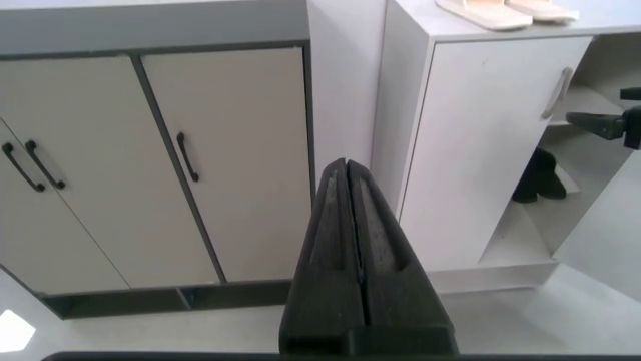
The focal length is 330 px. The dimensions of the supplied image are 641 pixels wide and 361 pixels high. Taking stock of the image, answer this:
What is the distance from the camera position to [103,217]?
62.1cm

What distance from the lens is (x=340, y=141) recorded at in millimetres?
854

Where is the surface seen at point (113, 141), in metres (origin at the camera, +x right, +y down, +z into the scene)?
(-0.322, -0.069, 0.514)

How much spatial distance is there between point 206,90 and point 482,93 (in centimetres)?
41.1

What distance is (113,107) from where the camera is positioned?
47.7 cm

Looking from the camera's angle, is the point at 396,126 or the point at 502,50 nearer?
the point at 502,50

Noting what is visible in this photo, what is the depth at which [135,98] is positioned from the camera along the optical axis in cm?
46.9

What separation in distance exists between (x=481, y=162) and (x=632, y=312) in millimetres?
728

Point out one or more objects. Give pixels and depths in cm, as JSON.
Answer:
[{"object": "black slippers", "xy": [542, 175], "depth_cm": 74.6}]

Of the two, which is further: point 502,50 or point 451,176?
point 451,176

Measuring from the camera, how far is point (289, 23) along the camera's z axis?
45.7 cm

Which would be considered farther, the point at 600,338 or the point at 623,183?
the point at 600,338

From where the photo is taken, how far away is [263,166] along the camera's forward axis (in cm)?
55.8

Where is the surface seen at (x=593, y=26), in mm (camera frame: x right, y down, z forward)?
(386, -224, 455)

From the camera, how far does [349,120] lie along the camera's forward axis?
0.815m

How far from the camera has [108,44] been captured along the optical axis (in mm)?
432

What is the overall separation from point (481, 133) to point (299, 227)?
1.231ft

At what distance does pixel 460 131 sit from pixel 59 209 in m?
0.732
